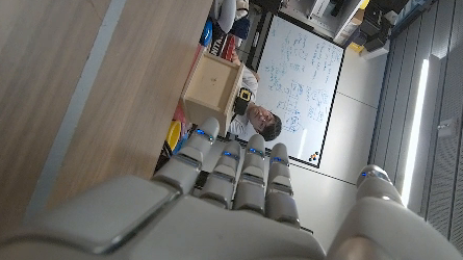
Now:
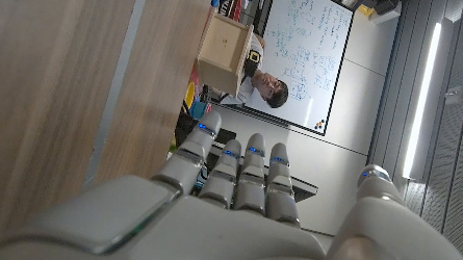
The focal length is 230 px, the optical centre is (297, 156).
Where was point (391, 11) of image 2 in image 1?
[380, 49]
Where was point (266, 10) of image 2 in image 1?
[260, 47]
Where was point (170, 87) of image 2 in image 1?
[145, 133]
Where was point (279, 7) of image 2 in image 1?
[273, 44]
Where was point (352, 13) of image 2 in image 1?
[343, 49]
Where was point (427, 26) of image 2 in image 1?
[415, 62]
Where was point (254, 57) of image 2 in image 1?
[245, 96]
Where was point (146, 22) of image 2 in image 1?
[110, 67]
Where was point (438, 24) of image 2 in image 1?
[426, 60]
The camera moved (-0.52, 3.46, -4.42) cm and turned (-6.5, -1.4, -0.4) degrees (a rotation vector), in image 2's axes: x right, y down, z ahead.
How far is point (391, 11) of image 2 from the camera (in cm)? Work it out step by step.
In image 1: (380, 49)
Lens distortion: small, but non-square pixels can throw off triangulation
Depth by eye ≈ 228.6 cm
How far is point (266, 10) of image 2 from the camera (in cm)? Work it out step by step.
In image 1: (260, 47)
Lens distortion: small, but non-square pixels can throw off triangulation
Depth by eye ≈ 204.7 cm
